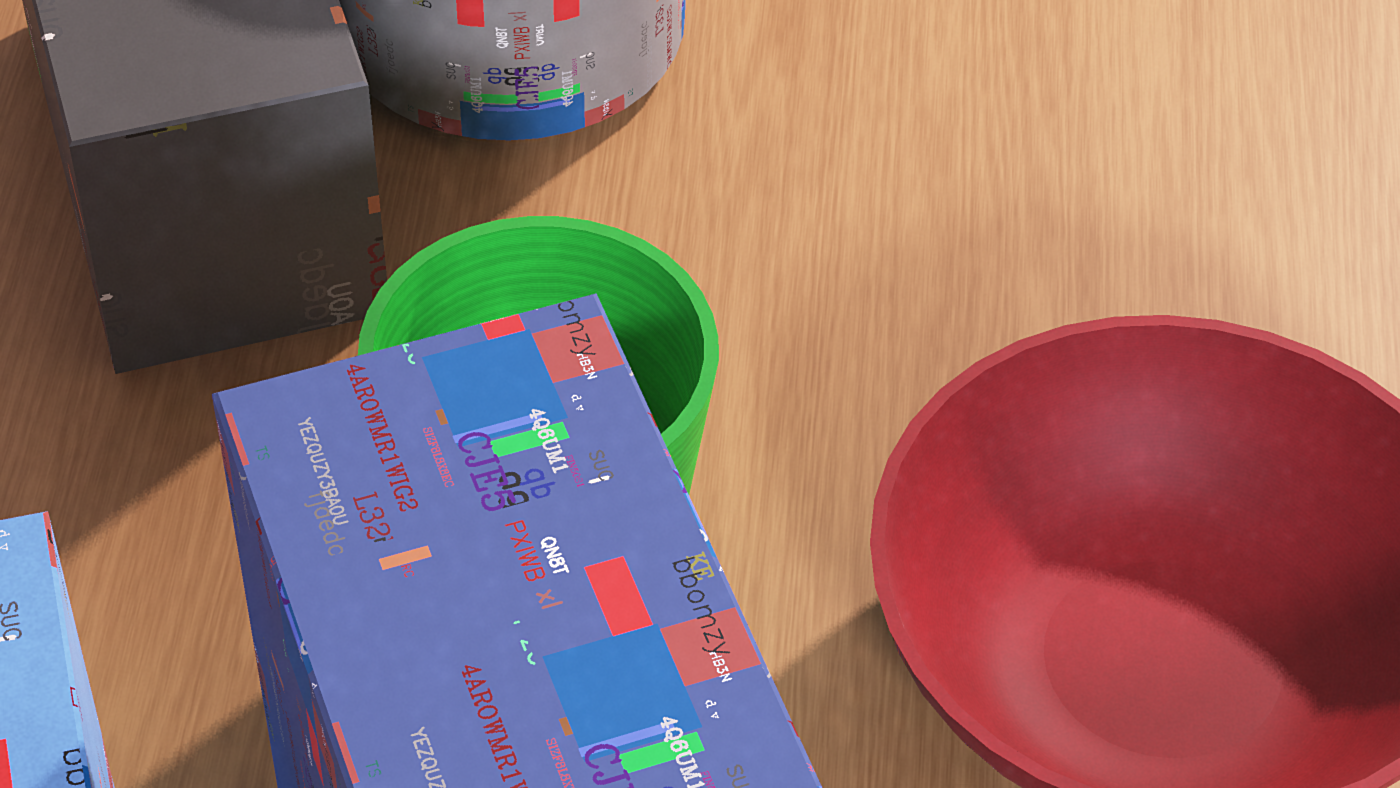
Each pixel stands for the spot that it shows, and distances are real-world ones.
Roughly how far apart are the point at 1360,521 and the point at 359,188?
0.775 feet

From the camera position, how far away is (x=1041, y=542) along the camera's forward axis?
2.292ft

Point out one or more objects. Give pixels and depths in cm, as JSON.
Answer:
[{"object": "bowl", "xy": [1153, 559], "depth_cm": 69.9}]

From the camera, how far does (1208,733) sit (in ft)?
2.197

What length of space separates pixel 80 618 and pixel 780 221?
198mm

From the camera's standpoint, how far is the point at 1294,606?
0.691 m

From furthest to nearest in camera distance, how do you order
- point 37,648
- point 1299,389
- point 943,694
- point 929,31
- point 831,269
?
point 929,31 → point 831,269 → point 1299,389 → point 943,694 → point 37,648

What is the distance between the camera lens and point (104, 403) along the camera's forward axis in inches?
28.72

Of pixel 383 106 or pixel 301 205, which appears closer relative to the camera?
pixel 301 205

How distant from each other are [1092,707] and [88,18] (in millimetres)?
270

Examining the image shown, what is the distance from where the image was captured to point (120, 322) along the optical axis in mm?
722

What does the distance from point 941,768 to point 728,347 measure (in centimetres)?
12.6

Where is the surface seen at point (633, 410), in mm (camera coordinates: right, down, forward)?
(-10, 2, 453)

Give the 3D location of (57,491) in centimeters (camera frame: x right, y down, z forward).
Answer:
(-14.6, 2.2, 71.3)

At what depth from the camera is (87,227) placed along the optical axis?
0.696 meters

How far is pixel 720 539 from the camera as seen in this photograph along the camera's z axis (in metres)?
0.706

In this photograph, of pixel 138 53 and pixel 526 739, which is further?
pixel 138 53

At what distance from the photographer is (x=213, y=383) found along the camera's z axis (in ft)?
2.408
